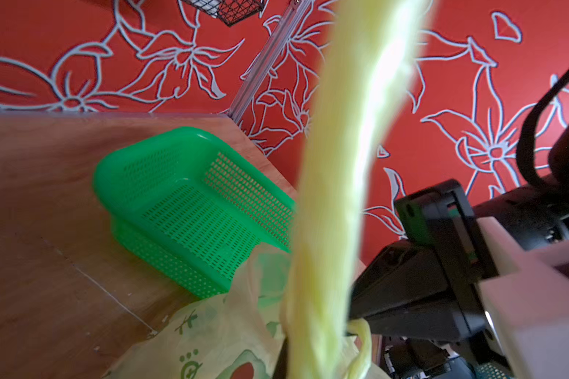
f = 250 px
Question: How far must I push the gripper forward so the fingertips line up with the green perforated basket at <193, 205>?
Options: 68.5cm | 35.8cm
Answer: 35.8cm

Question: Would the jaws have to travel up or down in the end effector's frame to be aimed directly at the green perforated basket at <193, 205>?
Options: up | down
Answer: down

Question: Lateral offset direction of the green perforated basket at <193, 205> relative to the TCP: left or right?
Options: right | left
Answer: left

